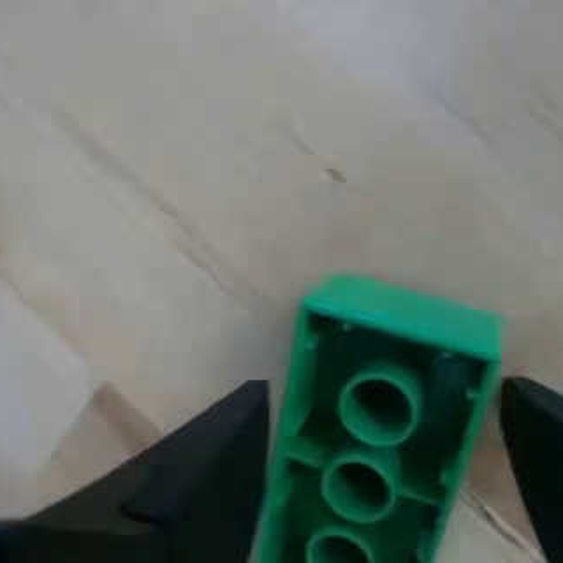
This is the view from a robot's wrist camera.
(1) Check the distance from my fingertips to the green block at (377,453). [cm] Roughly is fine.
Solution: 2 cm
